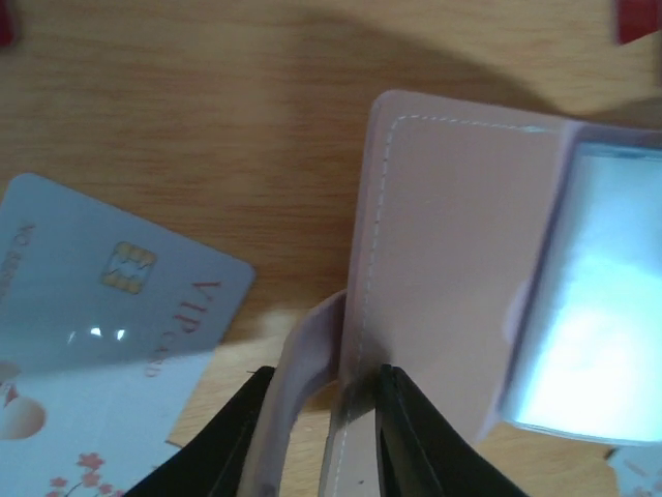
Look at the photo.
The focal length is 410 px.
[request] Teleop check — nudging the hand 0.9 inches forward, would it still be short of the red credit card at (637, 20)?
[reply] Yes
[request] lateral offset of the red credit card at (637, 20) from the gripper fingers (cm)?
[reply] 8.2 right
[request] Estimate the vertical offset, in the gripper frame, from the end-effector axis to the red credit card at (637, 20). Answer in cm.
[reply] 7.9 up
